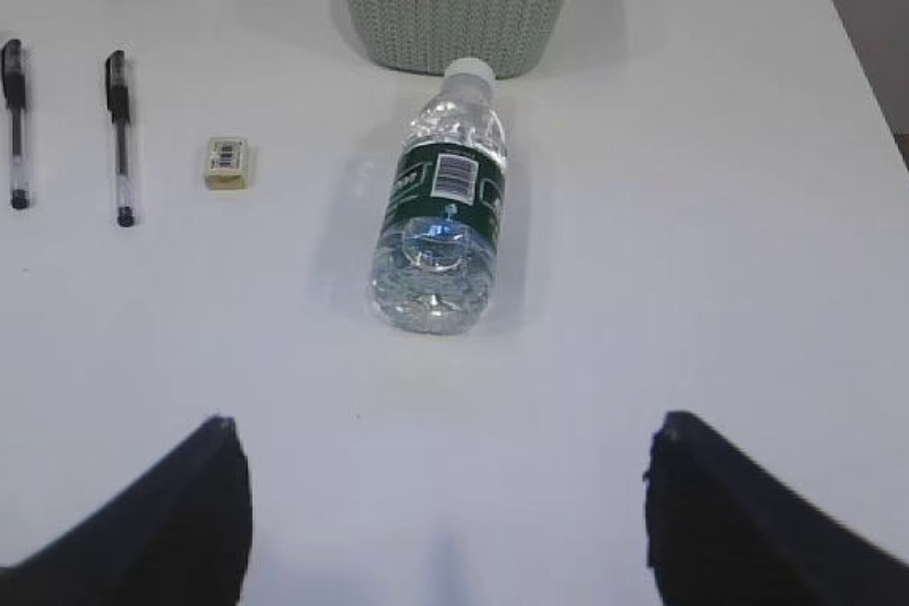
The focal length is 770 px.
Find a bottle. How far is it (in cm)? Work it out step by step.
Position in the image: (434, 258)
Edges: (393, 188), (503, 202)
Apparent span = sqrt((503 - 393)**2 + (202 - 188)**2) = 111 px
True span ~ 5.6 cm
Depth = focal length * true span / apparent span = 770 * 5.6 / 111 = 38.8 cm
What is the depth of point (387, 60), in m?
0.518
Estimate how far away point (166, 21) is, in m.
0.544
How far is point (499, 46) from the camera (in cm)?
49.6
